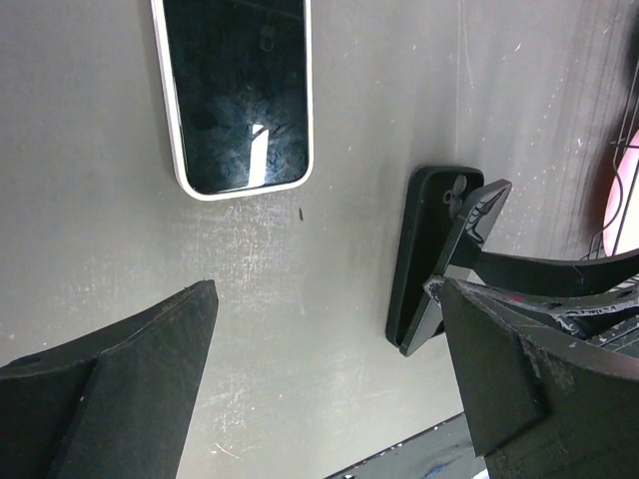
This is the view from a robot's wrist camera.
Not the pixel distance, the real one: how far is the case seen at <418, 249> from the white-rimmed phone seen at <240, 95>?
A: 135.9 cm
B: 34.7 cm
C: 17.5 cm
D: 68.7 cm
C
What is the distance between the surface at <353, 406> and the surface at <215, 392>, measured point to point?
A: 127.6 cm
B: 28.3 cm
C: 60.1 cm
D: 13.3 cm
D
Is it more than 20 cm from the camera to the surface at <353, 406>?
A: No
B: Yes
B
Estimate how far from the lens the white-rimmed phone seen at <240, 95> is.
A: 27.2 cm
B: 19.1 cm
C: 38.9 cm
B
